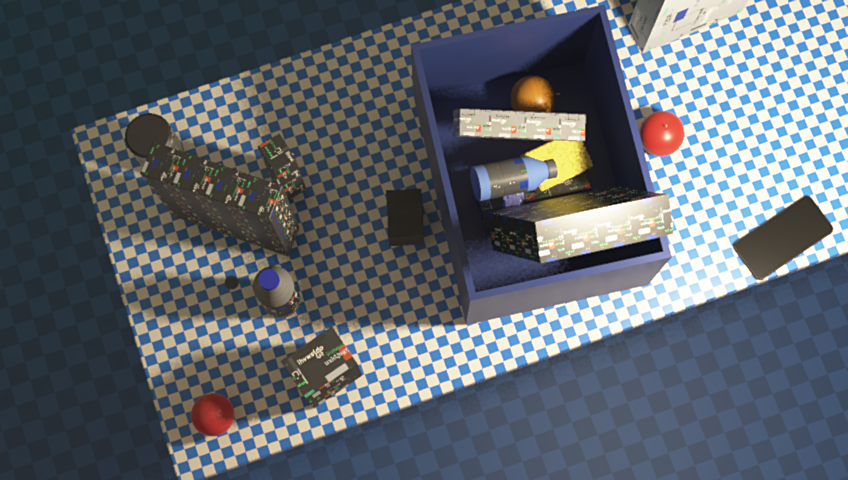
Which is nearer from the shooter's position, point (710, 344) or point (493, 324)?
point (493, 324)

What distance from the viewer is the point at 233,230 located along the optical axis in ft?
6.91

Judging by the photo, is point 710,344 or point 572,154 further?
point 710,344

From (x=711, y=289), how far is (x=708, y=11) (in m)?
0.45

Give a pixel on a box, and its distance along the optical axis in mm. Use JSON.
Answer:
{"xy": [580, 223], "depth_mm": 1862}

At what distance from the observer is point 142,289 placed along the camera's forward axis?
2.15m

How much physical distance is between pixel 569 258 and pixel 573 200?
0.655 feet

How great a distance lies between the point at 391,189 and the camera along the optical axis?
7.180 feet

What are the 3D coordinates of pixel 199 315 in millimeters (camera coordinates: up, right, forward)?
(-121, -360, 2144)

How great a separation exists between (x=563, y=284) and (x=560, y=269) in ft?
0.63

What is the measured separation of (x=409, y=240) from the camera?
2.13 meters

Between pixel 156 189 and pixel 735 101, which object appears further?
pixel 735 101

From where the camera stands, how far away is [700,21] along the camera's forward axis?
2.20 meters

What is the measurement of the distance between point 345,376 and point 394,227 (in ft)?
0.83

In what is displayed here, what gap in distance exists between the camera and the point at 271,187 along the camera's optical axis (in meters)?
1.92

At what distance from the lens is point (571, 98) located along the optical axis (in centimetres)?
221.8

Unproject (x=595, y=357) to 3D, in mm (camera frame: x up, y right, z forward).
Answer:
(-269, 392, 3060)

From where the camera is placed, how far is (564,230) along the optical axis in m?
1.85
